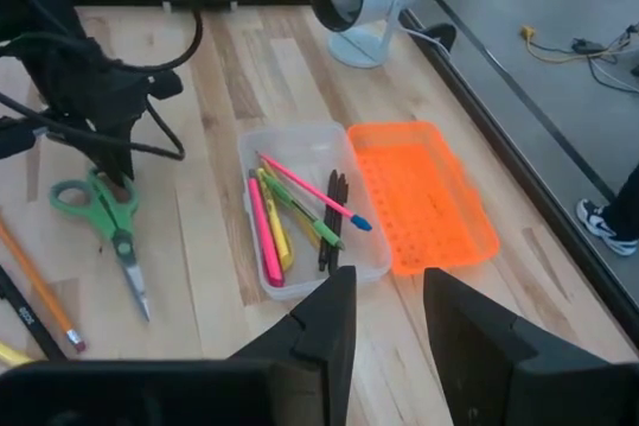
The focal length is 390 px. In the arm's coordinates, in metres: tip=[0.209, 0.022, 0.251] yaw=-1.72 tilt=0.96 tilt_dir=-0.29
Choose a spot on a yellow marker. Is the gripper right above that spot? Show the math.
Yellow marker: pixel (1, 354)
Going straight down, the gripper lands at: (303, 411)
Offset right in the image ≈ -0.248 m
Offset up in the image ≈ 0.034 m
Image right, in the arm's axes = (cos(yaw), sin(yaw)) = (cos(-1.72), sin(-1.72)) = (-0.149, -0.989)
Image up, in the arm's axes = (-sin(yaw), cos(yaw)) = (0.989, -0.149)
Move = offset right × image right + offset up × image up = -0.248 × (-0.149, -0.989) + 0.034 × (0.989, -0.149) = (0.071, 0.240) m
New position = tip + move = (0.209, 0.022) + (0.071, 0.240) = (0.280, 0.262) m
Distance to move = √(0.071² + 0.240²) = 0.250 m
Lined up (within 0.02 m)? 0.250 ≥ 0.02, so no
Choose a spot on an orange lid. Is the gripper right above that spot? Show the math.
Orange lid: pixel (426, 198)
Going straight down, the gripper lands at: (303, 411)
Offset right in the image ≈ 0.137 m
Offset up in the image ≈ 0.251 m
Image right, in the arm's axes = (cos(yaw), sin(yaw)) = (cos(-1.72), sin(-1.72)) = (-0.149, -0.989)
Image up, in the arm's axes = (-sin(yaw), cos(yaw)) = (0.989, -0.149)
Move = offset right × image right + offset up × image up = 0.137 × (-0.149, -0.989) + 0.251 × (0.989, -0.149) = (0.228, -0.173) m
New position = tip + move = (0.209, 0.022) + (0.228, -0.173) = (0.437, -0.151) m
Distance to move = √(0.228² + (-0.173)²) = 0.286 m
Lined up (within 0.02 m)? 0.286 ≥ 0.02, so no
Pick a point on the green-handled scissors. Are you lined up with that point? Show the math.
Green-handled scissors: pixel (109, 213)
Going straight down, the gripper lands at: (303, 411)
Offset right in the image ≈ -0.216 m
Offset up in the image ≈ 0.178 m
Image right, in the arm's axes = (cos(yaw), sin(yaw)) = (cos(-1.72), sin(-1.72)) = (-0.149, -0.989)
Image up, in the arm's axes = (-sin(yaw), cos(yaw)) = (0.989, -0.149)
Move = offset right × image right + offset up × image up = -0.216 × (-0.149, -0.989) + 0.178 × (0.989, -0.149) = (0.208, 0.187) m
New position = tip + move = (0.209, 0.022) + (0.208, 0.187) = (0.417, 0.209) m
Distance to move = √(0.208² + 0.187²) = 0.280 m
Lined up (within 0.02 m)? 0.280 ≥ 0.02, so no
